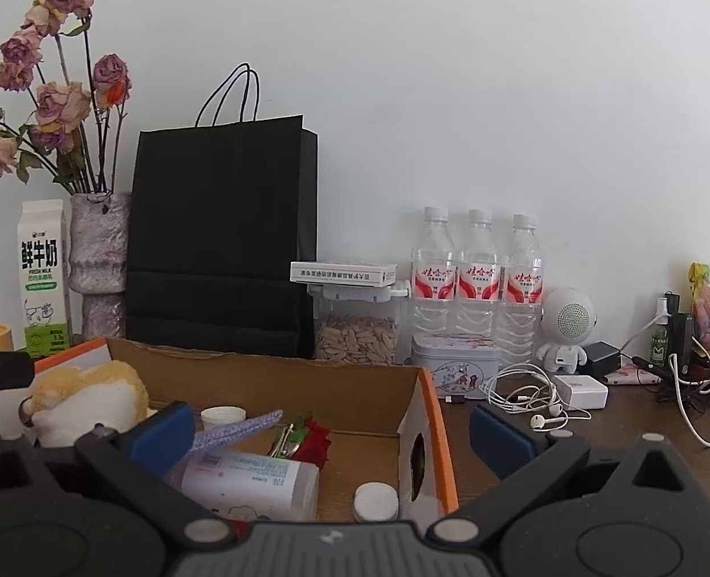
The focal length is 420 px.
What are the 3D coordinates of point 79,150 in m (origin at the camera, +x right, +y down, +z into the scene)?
(-0.386, -0.200, 0.487)

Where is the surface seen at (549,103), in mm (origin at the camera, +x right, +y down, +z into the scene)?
(301, -286, 560)

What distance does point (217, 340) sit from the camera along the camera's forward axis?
1.729ft

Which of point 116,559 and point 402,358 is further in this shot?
point 402,358

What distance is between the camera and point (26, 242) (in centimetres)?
47.5

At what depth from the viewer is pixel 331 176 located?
0.604m

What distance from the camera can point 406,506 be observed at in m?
0.246

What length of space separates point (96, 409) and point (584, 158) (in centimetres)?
67.9

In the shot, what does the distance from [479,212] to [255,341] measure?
1.130 ft

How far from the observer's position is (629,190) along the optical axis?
0.561 meters

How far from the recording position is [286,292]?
509 millimetres

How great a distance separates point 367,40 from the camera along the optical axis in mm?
575

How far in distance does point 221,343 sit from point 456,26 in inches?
23.07

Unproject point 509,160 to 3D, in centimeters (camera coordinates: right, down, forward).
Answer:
(22.9, -18.9, 57.7)

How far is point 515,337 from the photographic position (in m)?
0.555

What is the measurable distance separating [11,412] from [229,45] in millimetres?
613

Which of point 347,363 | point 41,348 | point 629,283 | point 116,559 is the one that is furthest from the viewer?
point 629,283

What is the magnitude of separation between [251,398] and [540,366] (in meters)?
0.418

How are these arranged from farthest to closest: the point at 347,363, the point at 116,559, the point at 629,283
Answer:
the point at 629,283 → the point at 347,363 → the point at 116,559

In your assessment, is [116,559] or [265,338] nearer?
[116,559]

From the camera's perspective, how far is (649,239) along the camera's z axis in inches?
22.25

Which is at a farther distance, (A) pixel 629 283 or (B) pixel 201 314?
(A) pixel 629 283

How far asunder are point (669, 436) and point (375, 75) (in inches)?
24.30
